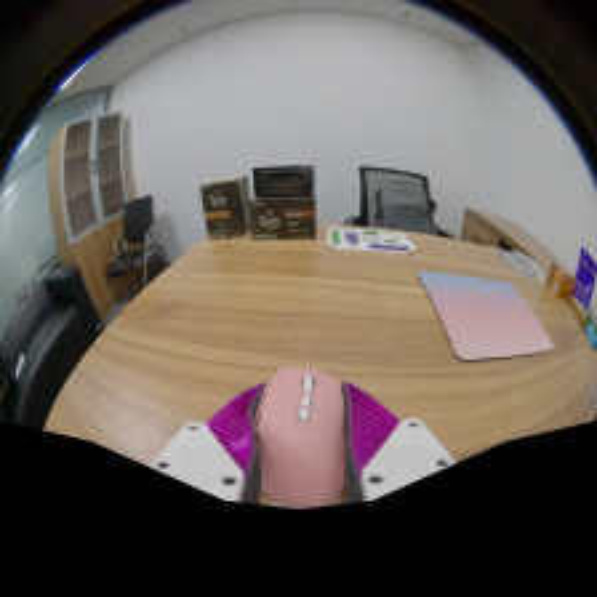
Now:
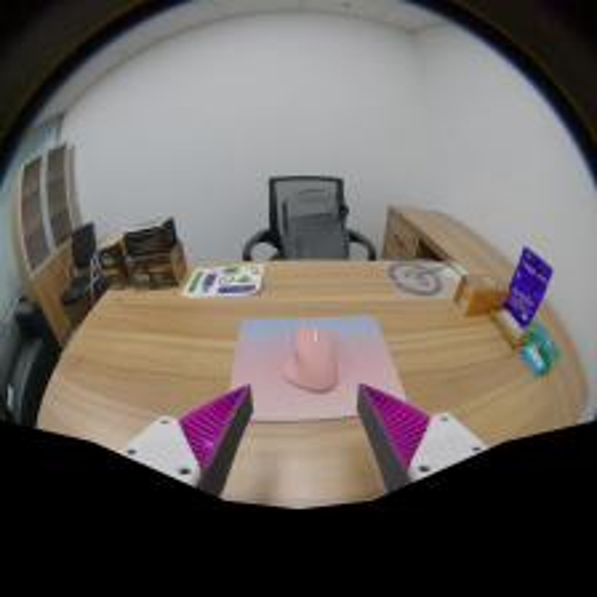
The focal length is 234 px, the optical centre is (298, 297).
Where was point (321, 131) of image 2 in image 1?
[400, 131]
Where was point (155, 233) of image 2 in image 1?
[303, 172]
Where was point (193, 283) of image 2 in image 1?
[334, 238]
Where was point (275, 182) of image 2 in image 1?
[366, 171]
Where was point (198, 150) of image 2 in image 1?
[278, 133]
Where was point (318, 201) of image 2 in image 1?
[410, 193]
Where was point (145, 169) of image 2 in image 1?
[216, 146]
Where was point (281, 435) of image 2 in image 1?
[504, 370]
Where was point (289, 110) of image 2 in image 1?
[370, 106]
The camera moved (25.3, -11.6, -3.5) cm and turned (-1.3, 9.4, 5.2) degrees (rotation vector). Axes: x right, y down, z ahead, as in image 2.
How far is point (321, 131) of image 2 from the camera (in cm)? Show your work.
Same point in image 1: (400, 131)
Lens distortion: too large to triangulate
Depth ≈ 130.7 cm
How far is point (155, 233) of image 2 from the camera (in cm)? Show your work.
Same point in image 1: (303, 172)
Lens distortion: too large to triangulate
Depth ≈ 46.4 cm
